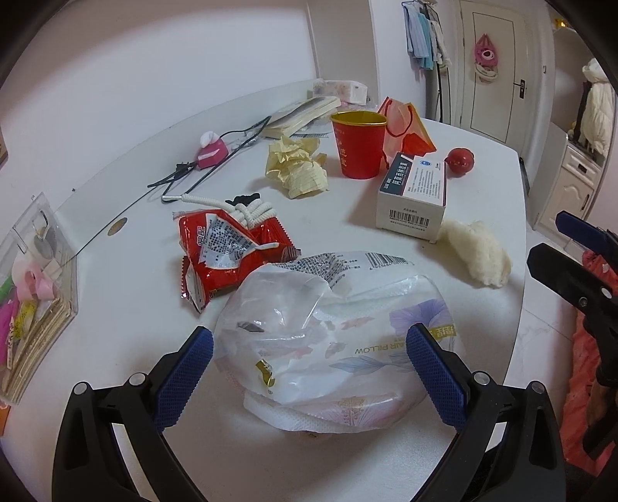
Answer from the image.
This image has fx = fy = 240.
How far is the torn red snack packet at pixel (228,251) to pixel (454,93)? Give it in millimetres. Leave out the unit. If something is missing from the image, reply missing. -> 3110
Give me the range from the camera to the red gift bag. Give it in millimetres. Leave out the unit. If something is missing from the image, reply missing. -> 272
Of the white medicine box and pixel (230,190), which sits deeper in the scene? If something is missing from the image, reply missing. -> pixel (230,190)
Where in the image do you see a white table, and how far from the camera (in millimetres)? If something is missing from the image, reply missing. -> (128,309), 199 millimetres
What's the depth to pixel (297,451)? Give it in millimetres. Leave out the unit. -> 109
